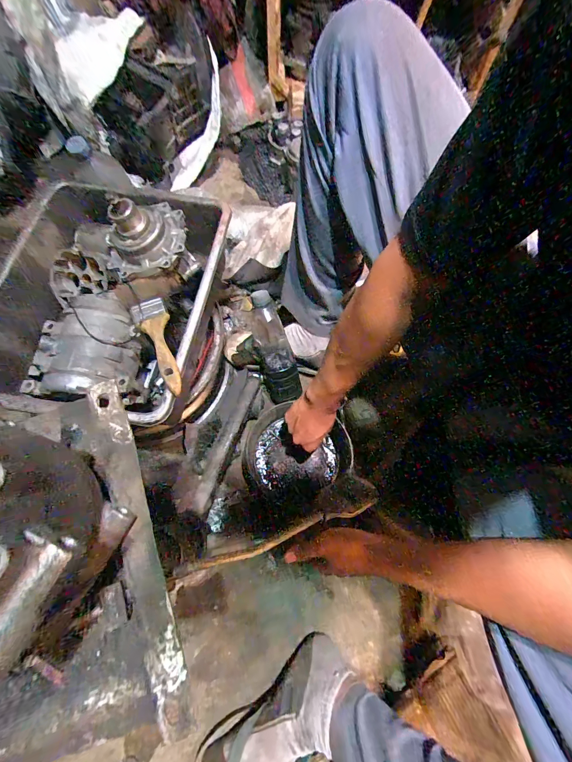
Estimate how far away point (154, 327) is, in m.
0.420
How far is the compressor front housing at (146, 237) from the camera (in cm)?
45.4
